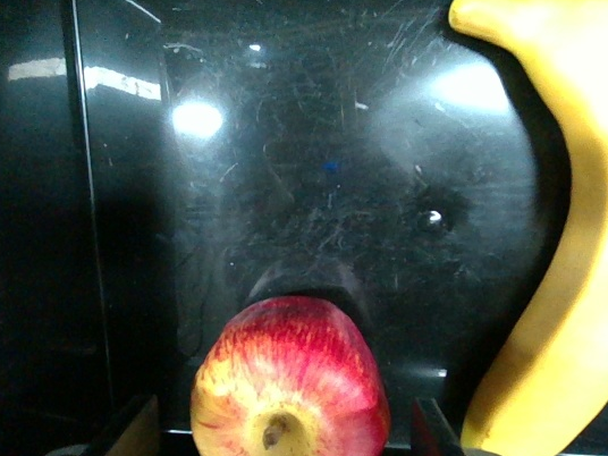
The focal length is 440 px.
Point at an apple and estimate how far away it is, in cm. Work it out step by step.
Location: (289, 408)
Endpoints: (192, 430), (379, 377)
Size in the image = sqrt((379 - 192)^2 + (430 - 377)^2) = 194 px
True size: about 6.5 cm
Distance = focal length * true size / size in the image = 440 * 6.5 / 194 = 14.7 cm
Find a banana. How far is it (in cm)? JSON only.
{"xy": [592, 51], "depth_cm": 13.9}
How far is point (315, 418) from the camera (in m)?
0.136
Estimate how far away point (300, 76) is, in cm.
17.6
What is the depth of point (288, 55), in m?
0.174
